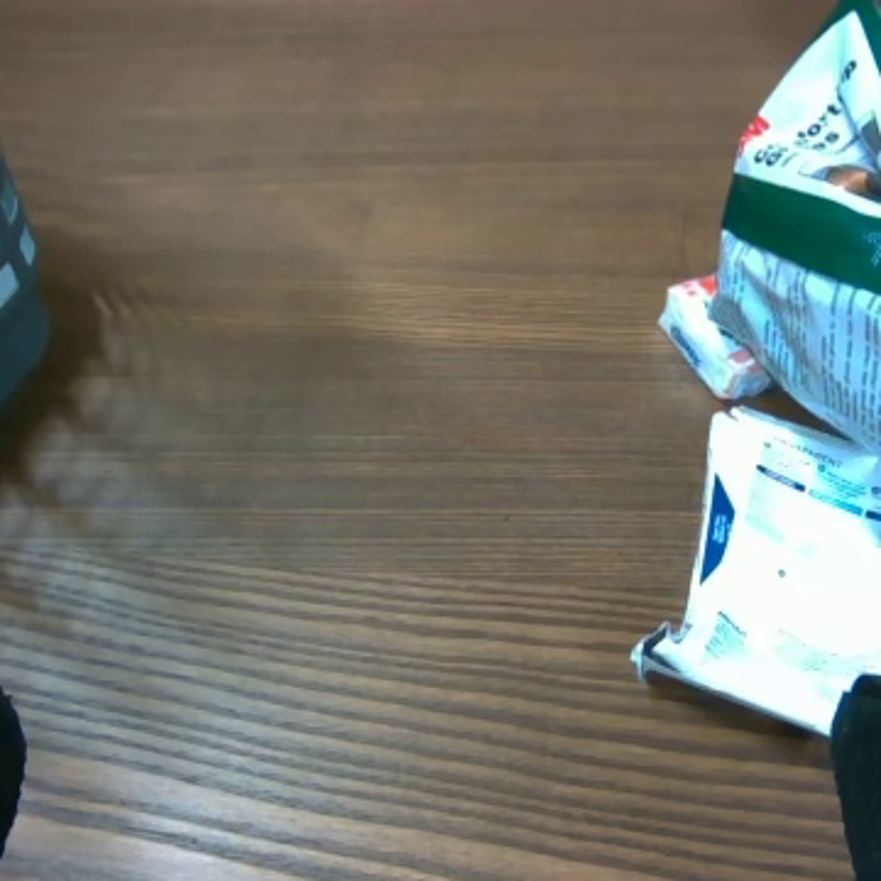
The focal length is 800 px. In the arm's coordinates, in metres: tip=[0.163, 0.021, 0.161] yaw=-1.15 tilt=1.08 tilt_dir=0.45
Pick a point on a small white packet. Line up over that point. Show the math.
Small white packet: at (786, 576)
Spot straight below the gripper: below the image
Error right in the image: about 0.115 m
Error up in the image: about 0.094 m
Image right, in the arm's axes = (cos(yaw), sin(yaw)) = (cos(-1.15), sin(-1.15)) = (0.408, -0.913)
Image up, in the arm's axes = (-sin(yaw), cos(yaw)) = (0.913, 0.408)
Move = error right * image right + error up * image up = 0.115 * (0.408, -0.913) + 0.094 * (0.913, 0.408) = (0.133, -0.067) m
Goal = tip + move = (0.163, 0.021) + (0.133, -0.067) = (0.296, -0.046) m
Length of the move = sqrt(0.133^2 + (-0.067)^2) = 0.149 m
Lined up to begin with (within 0.02 m)? 0.149 >= 0.02, so no
